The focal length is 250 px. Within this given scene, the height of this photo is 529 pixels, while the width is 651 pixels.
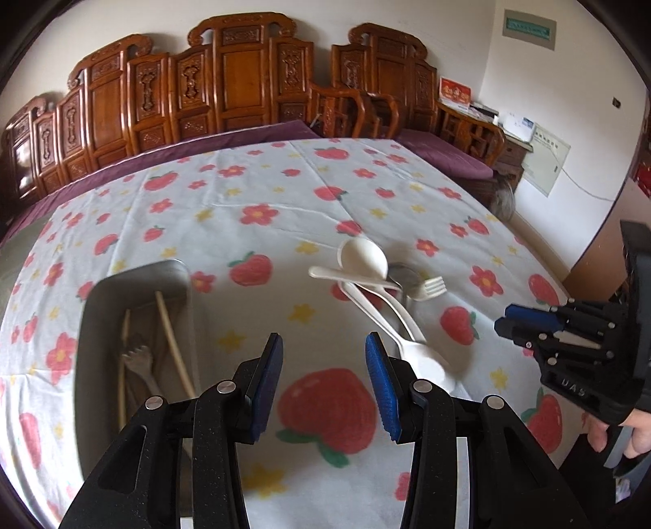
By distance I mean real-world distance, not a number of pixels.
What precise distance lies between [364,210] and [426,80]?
4.660 feet

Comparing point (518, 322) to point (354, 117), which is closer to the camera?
point (518, 322)

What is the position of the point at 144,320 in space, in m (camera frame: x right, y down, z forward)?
(-0.188, 0.046, 0.208)

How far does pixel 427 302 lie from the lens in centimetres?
25.9

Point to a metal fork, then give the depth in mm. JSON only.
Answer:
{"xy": [138, 358], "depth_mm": 164}

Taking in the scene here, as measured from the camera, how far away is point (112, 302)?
18.8 cm

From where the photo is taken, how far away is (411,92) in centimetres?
111.1

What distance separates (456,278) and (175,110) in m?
1.255

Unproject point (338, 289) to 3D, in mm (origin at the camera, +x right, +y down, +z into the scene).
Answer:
(14, 13, 263)

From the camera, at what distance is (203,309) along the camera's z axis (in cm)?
23.0

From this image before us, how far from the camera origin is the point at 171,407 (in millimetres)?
66

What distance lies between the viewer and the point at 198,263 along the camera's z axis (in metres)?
0.269

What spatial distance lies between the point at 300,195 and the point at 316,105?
883mm

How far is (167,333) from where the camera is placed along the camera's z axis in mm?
194

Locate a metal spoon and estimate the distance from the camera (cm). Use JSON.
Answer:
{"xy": [403, 275], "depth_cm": 27.8}

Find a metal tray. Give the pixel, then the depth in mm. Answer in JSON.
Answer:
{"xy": [134, 281], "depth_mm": 194}

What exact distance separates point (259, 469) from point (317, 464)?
1.74 inches

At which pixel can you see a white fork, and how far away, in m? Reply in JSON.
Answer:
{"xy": [427, 287], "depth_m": 0.269}

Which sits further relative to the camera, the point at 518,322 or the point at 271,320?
the point at 271,320

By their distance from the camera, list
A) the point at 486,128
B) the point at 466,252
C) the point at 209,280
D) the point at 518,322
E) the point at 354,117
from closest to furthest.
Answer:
the point at 518,322 < the point at 209,280 < the point at 466,252 < the point at 354,117 < the point at 486,128

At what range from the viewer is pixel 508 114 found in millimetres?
1113
